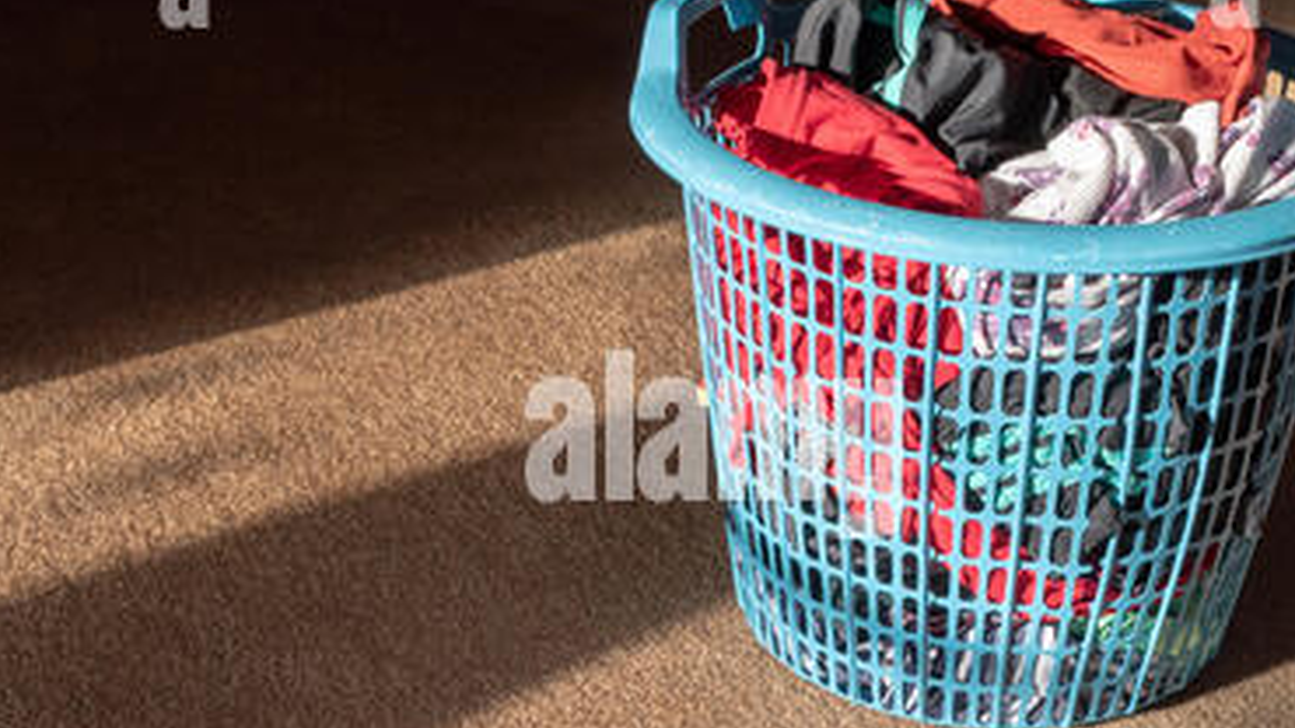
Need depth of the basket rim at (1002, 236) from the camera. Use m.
1.58
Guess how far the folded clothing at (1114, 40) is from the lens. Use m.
1.82
